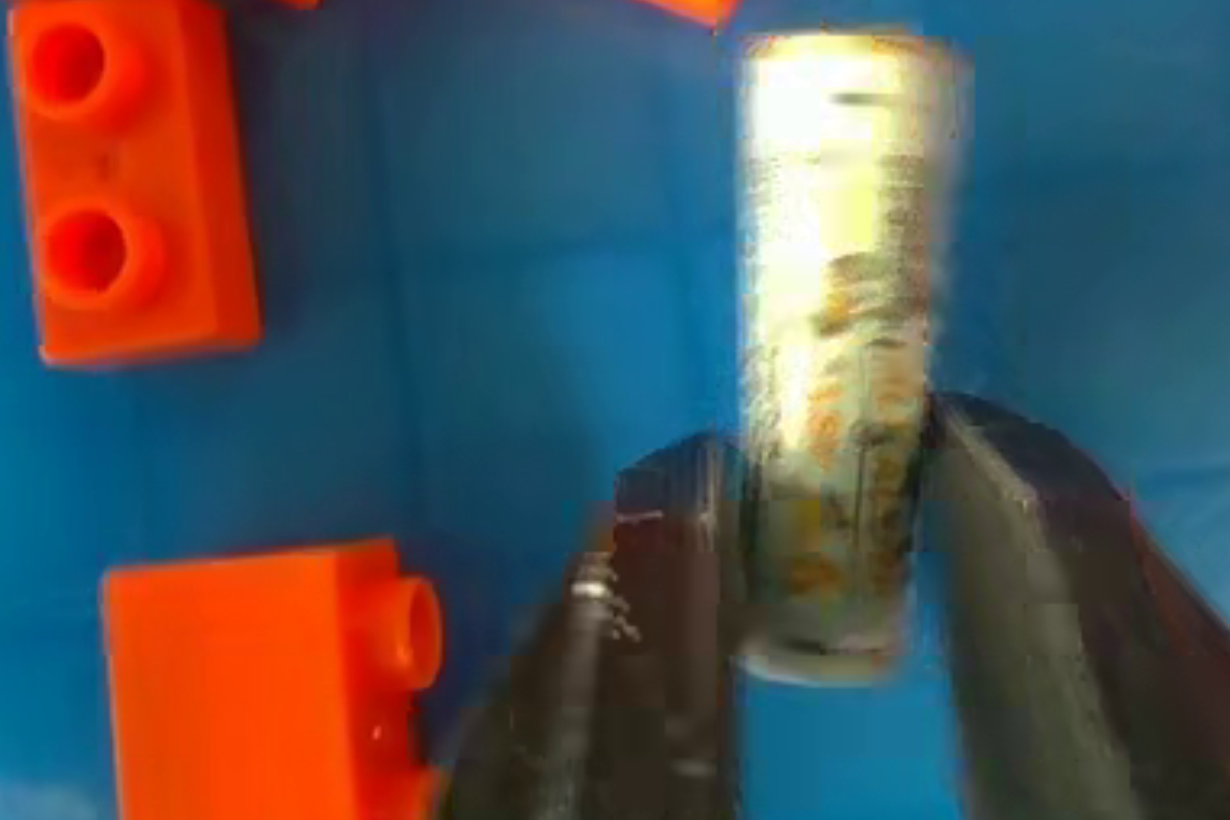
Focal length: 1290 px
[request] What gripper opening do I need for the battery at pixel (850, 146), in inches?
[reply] 0.6 in
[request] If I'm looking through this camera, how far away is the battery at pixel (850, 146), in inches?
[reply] 3.8 in
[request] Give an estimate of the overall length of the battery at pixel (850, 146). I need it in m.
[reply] 0.051 m
